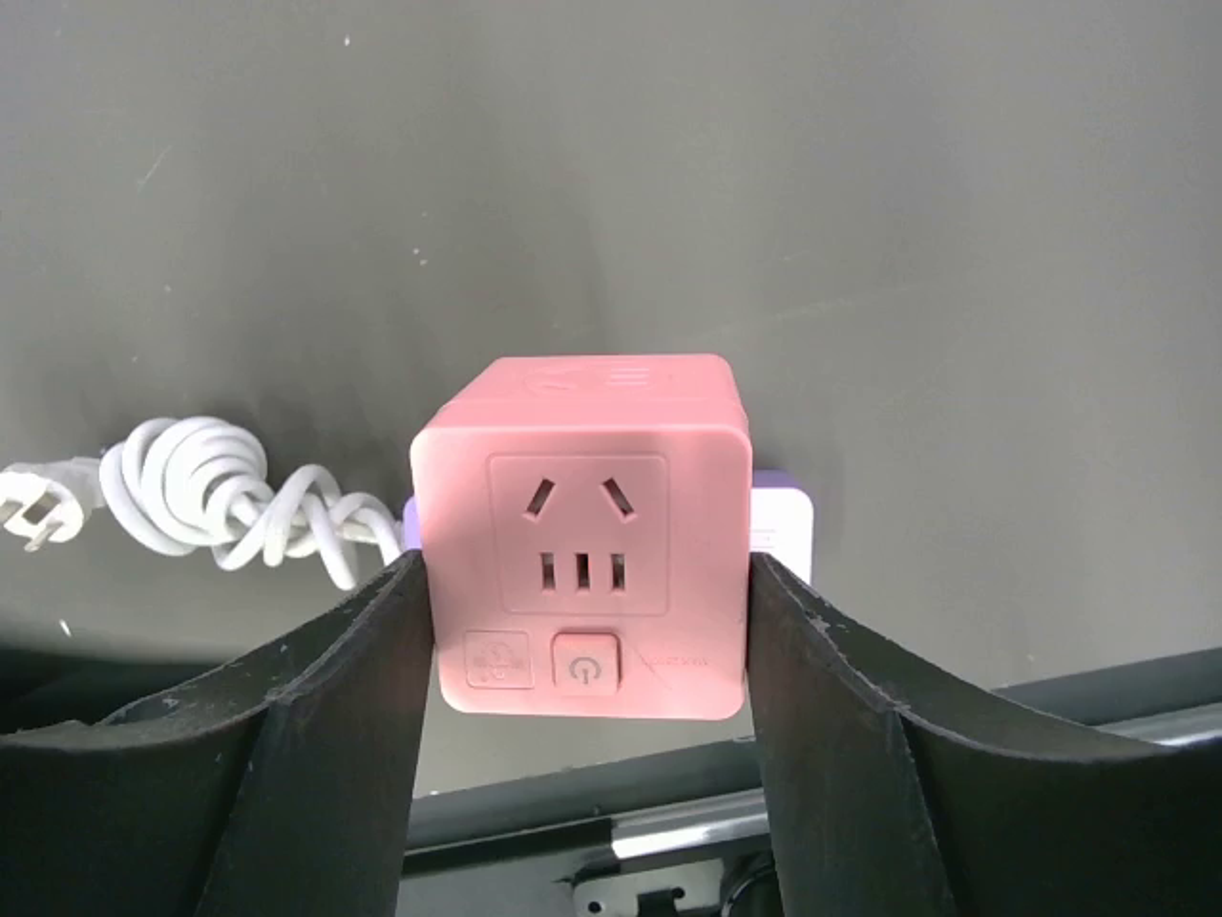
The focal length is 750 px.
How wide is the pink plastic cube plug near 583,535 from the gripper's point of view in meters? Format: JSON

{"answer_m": 0.057}

